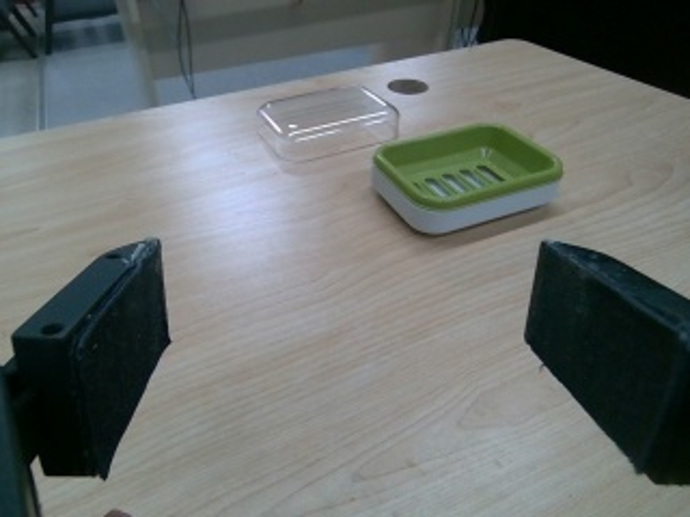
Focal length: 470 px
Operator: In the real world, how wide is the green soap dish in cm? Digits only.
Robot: 13.7
